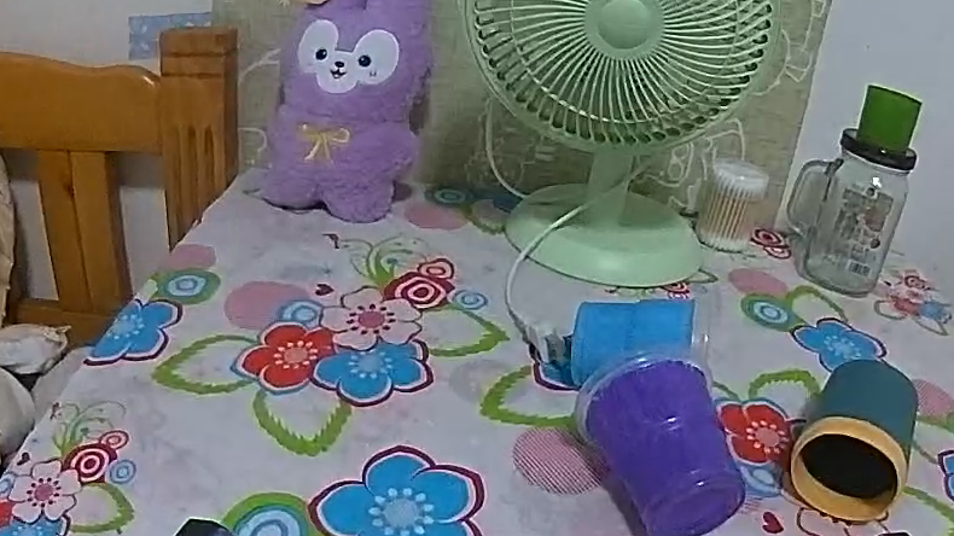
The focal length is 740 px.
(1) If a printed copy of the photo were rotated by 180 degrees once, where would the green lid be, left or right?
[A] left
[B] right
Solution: A
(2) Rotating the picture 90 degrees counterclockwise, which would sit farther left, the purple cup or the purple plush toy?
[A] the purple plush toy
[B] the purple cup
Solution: A
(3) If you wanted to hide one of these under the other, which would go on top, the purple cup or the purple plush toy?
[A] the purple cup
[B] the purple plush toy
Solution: B
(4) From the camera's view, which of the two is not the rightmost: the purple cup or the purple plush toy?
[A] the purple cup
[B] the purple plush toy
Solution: B
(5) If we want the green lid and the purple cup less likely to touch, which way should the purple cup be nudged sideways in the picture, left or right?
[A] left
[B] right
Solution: A
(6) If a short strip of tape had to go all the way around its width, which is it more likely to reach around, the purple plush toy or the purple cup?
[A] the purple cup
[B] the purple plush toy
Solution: A
